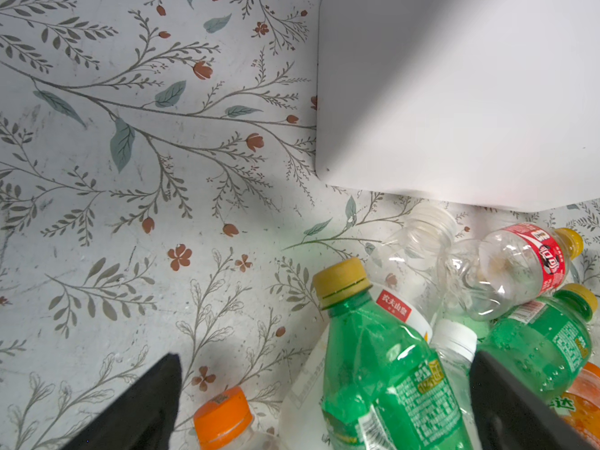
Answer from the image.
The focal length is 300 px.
If objects were handed over in order from the top of the image to the bottom, which of the yellow cap at pixel column 340, row 280 or the orange cap at pixel column 223, row 417 would be handed over first?
the yellow cap
Dragging a cursor across the photo from the right edge to the left edge, which would it pass first, the green bottle at pixel column 388, row 406 or the orange cap at pixel column 223, row 417?
the green bottle
Without any mirroring error, which side of the gripper does the orange cap at pixel column 223, row 417 show up on in the camera image, right or left?
left
